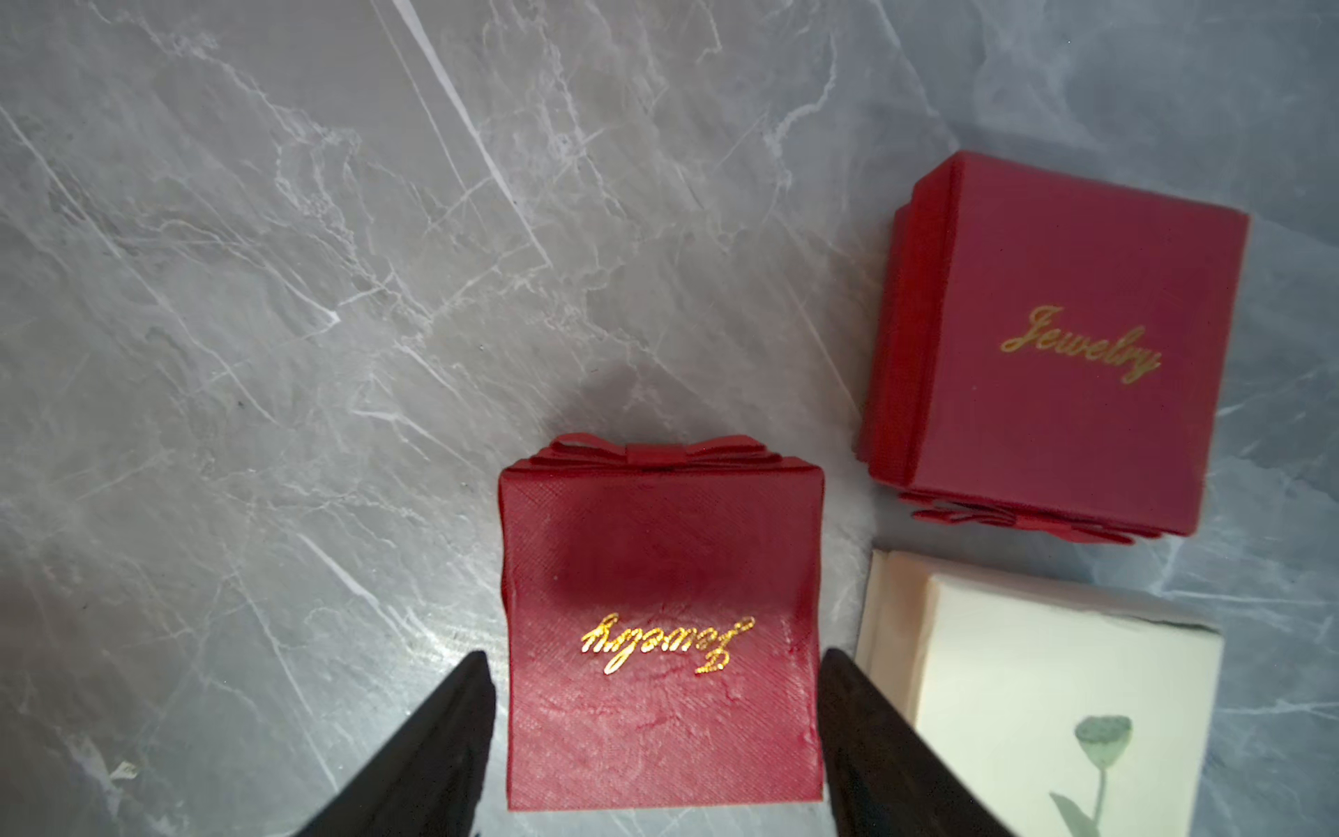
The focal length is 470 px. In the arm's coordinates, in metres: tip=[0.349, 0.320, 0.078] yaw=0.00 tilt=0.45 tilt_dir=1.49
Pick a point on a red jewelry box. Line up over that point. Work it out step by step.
Red jewelry box: at (663, 652)
Spot straight below the gripper: (654, 615)
Gap right in the picture: about 0.003 m
Gap up in the picture: about -0.010 m
Picture right, in the arm's axes = (cos(yaw), sin(yaw)) = (cos(0.00), sin(0.00)) = (1.000, 0.000)
Picture up, in the arm's axes = (-sin(yaw), cos(yaw)) = (0.000, 1.000)
Move = gap right * picture right + gap up * picture up = 0.003 * (1.000, 0.000) + (-0.010) * (0.000, 1.000) = (0.003, -0.010) m
Goal = tip + move = (0.349, 0.320) + (0.003, -0.010) = (0.352, 0.310) m
Length of the move = sqrt(0.003^2 + (-0.010)^2) = 0.010 m
Lined up before the move (within 0.02 m)? 0.010 < 0.02, so yes
